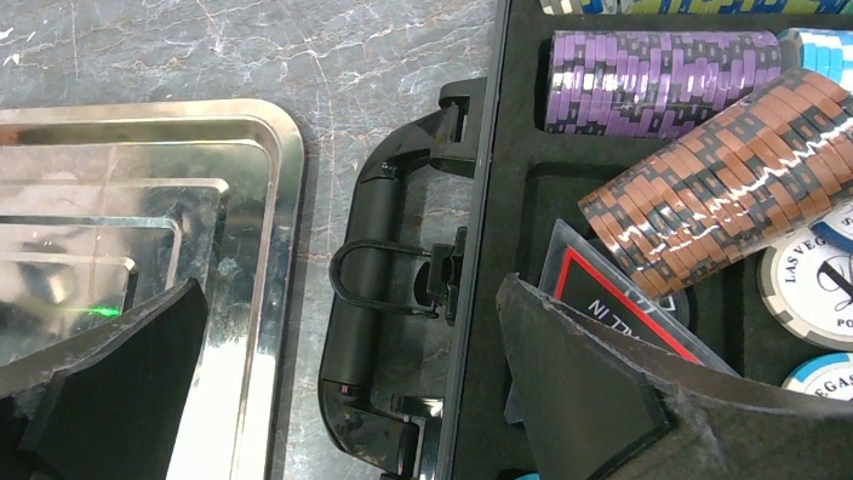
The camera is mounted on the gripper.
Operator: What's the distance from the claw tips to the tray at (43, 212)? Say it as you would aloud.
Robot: twenty-three centimetres
